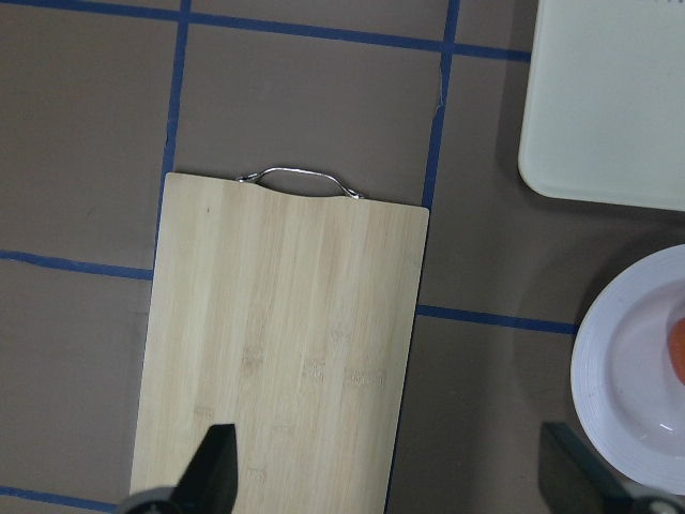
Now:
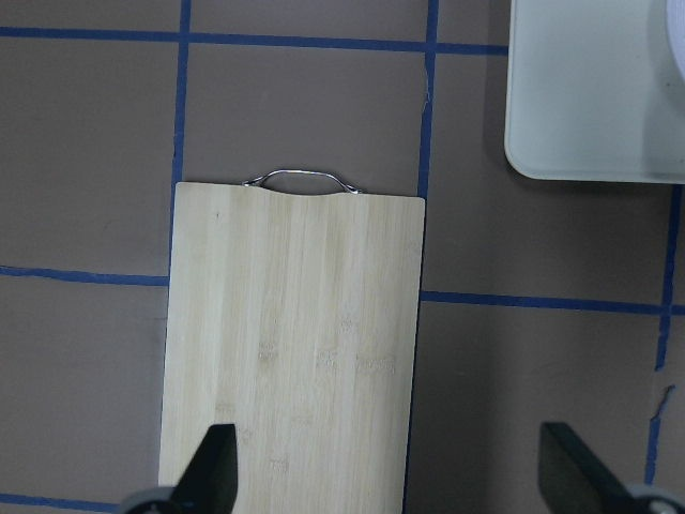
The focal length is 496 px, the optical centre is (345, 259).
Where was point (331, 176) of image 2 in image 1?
[331, 177]
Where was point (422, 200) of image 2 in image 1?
[426, 210]
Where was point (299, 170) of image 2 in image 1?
[297, 169]
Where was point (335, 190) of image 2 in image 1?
[335, 193]
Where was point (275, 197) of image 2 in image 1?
[270, 196]
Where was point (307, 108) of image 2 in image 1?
[311, 103]
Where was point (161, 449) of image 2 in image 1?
[135, 448]
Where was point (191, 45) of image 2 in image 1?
[190, 26]
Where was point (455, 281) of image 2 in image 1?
[454, 297]
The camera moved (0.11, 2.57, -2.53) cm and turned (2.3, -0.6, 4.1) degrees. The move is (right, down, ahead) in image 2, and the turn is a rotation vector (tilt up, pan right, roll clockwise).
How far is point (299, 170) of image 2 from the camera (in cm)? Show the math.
Match in image 1: (297, 169)
Lens distortion: small
Corrected for the turn = (297, 169) rotated by (-2.3, 0.6, -4.1) degrees = (297, 193)
Parallax in y = 193 - 170 = 23 px
Pixels from centre = 193 - 259 = -66 px
Depth = (focal length × move down - pixels from centre × move ahead) / parallax = (496 × 2.57 - (-66) × (-2.53)) / 23 = (1274.72 - 166.98) / 23 = 1107.74 / 23 = 48.2 cm
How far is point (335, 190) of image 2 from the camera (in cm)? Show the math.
Match in image 1: (335, 193)
Lens distortion: small
Corrected for the turn = (335, 193) rotated by (-2.3, 0.6, -4.1) degrees = (336, 214)
Parallax in y = 214 - 190 = 24 px
Pixels from centre = 214 - 259 = -45 px
Depth = (focal length × move down - pixels from centre × move ahead) / parallax = (496 × 2.57 - (-45) × (-2.53)) / 24 = (1274.72 - 113.85) / 24 = 1160.87 / 24 = 48.4 cm
